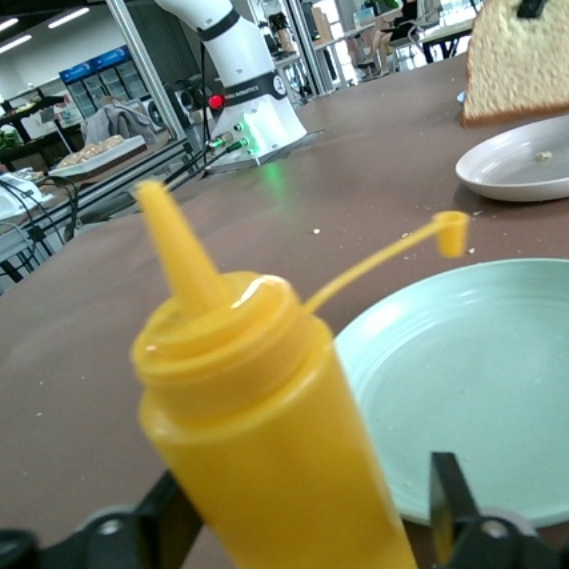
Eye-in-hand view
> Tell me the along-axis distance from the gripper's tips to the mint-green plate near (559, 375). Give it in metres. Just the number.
0.11
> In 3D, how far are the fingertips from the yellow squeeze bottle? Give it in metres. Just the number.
0.08
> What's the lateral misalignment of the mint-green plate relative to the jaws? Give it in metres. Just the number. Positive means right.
+0.12
